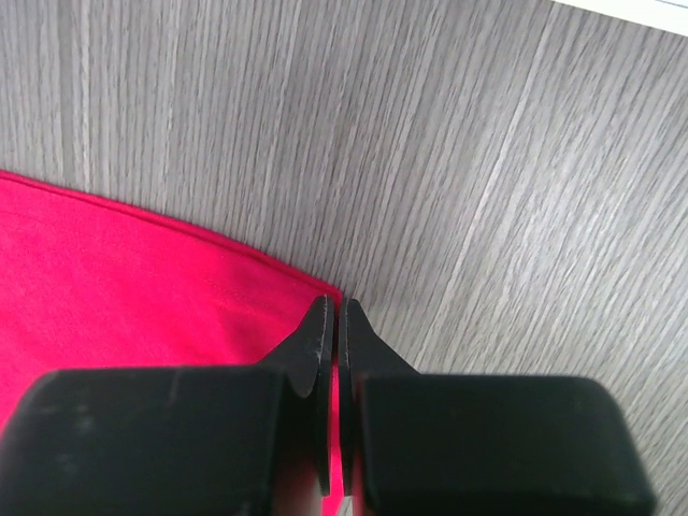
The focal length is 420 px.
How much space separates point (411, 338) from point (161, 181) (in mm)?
106

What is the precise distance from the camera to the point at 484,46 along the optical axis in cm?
11.9

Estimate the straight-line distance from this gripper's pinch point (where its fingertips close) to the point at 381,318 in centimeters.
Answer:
1.7

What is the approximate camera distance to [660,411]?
0.149 meters

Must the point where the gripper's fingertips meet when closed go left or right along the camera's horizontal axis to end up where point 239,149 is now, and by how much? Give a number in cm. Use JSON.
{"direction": "left", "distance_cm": 3.3}

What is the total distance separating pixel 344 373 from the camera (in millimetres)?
83

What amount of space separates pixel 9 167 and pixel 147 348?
0.086 m

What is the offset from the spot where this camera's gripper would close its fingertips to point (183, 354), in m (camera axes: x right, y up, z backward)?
(-0.063, -0.021, -0.020)

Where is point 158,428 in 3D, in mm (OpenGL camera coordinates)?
(-14, -13, -32)

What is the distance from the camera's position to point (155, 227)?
0.501 feet

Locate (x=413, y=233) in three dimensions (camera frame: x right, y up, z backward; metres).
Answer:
(0.023, 0.008, -0.141)

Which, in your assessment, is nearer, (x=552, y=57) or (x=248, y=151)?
(x=552, y=57)

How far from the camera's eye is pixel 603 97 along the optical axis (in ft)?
0.388

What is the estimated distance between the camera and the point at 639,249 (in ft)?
0.430

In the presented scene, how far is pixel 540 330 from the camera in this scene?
0.478 feet

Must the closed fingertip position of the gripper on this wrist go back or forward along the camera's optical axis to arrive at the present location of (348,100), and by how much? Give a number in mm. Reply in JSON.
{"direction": "back", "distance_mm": 20}

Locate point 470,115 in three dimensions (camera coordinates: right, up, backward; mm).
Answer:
(37, 42, -125)

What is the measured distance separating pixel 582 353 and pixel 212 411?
148 millimetres

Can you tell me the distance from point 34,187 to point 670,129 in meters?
0.210

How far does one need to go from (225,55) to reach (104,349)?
0.422 feet

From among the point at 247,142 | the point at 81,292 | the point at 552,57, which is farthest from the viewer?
the point at 81,292

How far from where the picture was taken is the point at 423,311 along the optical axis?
0.493 ft

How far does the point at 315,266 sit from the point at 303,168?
35mm

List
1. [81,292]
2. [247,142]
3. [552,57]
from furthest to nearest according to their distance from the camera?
[81,292], [247,142], [552,57]

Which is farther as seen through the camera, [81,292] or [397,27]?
[81,292]

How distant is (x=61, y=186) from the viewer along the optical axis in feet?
0.509
